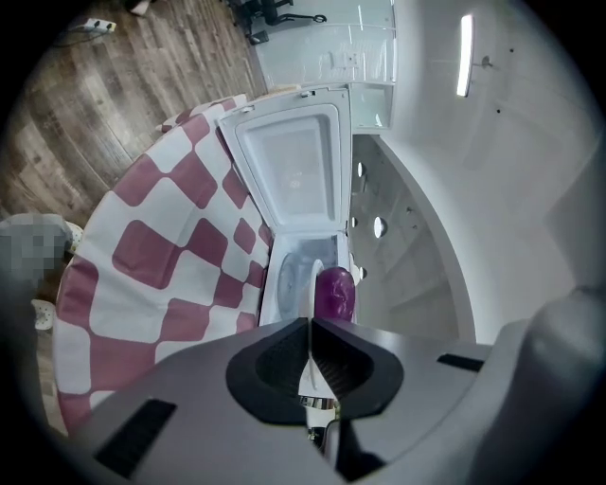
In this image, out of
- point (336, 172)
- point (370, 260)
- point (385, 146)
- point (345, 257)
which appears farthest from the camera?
point (370, 260)

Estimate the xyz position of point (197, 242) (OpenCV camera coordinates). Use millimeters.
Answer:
(-172, -4, 199)

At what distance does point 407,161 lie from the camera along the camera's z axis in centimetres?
182.1

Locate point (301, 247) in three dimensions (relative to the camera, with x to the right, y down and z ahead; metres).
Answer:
(-0.011, 0.010, 0.570)

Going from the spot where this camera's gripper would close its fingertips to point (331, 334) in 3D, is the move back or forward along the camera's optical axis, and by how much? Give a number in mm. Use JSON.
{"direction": "back", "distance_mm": 29}

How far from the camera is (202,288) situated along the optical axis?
0.662ft

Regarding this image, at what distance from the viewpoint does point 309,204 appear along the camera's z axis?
0.362 meters

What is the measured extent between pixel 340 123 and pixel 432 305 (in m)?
3.814

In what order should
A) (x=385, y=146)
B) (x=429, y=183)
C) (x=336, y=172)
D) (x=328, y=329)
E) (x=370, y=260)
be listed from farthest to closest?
(x=370, y=260) → (x=385, y=146) → (x=429, y=183) → (x=336, y=172) → (x=328, y=329)

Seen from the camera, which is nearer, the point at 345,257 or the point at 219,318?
the point at 219,318

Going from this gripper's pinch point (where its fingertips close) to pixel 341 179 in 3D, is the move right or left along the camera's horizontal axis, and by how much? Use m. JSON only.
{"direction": "right", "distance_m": 0.073}

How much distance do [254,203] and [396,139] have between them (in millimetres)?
3548

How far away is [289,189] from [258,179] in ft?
0.254

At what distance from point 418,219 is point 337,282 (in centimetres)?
379.6

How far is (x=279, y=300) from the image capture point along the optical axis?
415mm

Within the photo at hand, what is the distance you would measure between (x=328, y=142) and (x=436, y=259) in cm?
348.3

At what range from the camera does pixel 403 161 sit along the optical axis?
1826 millimetres

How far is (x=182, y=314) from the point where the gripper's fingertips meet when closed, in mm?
197

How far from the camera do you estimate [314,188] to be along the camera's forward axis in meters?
0.322

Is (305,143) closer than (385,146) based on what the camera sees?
Yes

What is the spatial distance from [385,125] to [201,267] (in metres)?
3.723

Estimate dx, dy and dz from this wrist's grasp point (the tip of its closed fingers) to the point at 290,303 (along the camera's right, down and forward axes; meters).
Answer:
(-0.059, 0.158, 0.385)

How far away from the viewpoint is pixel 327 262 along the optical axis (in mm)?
613

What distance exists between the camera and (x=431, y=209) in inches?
50.38

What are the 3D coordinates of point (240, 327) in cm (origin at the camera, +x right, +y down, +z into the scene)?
(-14.8, 18.9, 28.6)

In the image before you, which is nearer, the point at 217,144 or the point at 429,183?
the point at 217,144

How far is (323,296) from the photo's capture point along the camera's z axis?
129 millimetres
